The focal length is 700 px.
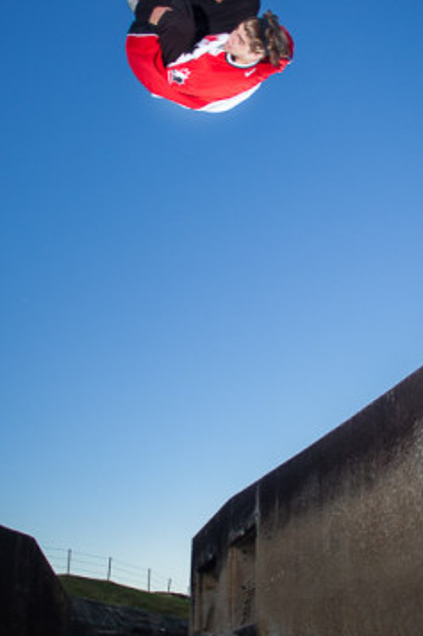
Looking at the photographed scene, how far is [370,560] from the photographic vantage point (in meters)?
2.85

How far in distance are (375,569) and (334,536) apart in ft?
1.48

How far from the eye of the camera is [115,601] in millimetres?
17113

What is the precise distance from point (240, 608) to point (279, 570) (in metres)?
1.42

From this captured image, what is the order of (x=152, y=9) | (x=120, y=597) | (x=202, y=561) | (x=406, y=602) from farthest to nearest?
(x=120, y=597), (x=202, y=561), (x=152, y=9), (x=406, y=602)

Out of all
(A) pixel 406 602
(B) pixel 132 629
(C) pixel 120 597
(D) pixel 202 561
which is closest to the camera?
(A) pixel 406 602

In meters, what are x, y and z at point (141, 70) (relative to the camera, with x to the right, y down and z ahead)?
(-0.38, -1.33, 3.90)

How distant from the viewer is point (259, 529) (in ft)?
14.6

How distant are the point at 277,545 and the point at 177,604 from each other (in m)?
16.1

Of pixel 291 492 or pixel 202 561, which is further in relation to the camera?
pixel 202 561

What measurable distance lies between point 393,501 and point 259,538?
1858 mm

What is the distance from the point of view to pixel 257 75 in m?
4.17

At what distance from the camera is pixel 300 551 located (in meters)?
3.64

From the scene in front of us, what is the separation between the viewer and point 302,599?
11.6 ft

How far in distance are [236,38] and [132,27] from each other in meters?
0.54

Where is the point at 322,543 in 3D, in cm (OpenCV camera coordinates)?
(54, 111, 337)

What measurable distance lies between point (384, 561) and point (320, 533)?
0.70 metres

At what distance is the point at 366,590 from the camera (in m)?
2.84

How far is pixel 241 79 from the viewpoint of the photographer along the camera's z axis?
4.13 meters

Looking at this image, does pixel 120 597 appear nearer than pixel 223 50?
No

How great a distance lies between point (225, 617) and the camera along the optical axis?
5526 millimetres

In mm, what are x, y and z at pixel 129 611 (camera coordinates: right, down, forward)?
(-1550, 5558, 12835)

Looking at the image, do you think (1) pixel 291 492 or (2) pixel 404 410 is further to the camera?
(1) pixel 291 492
